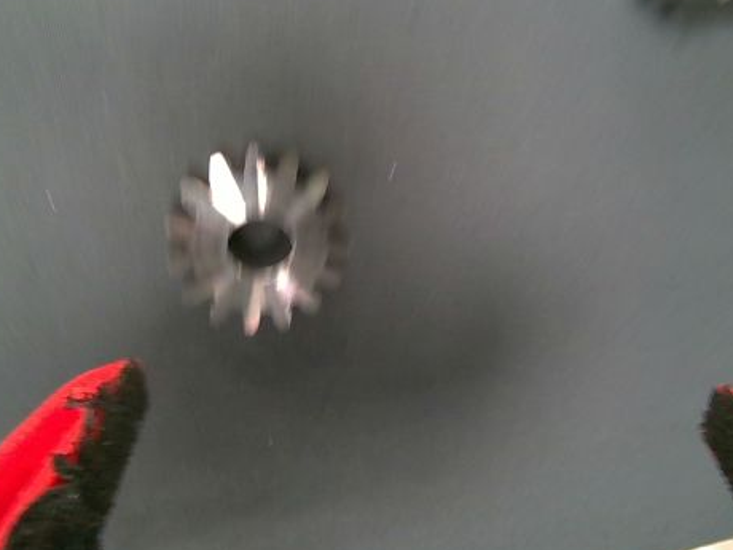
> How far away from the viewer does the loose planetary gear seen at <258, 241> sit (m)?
Close to 0.146 m.
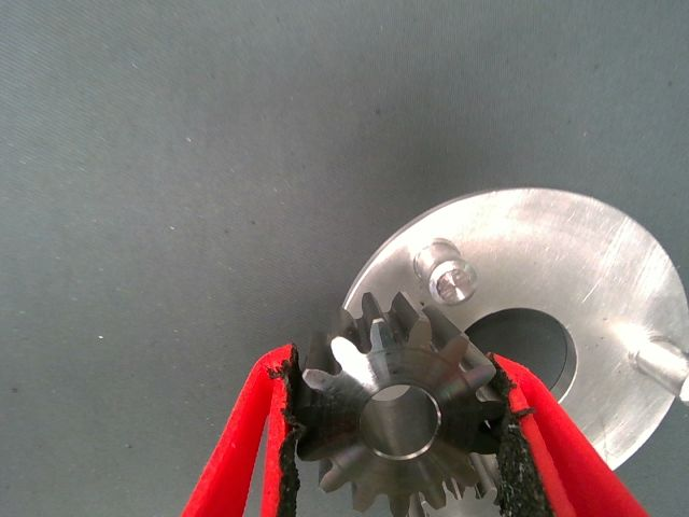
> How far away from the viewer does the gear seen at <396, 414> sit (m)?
Close to 0.084 m.
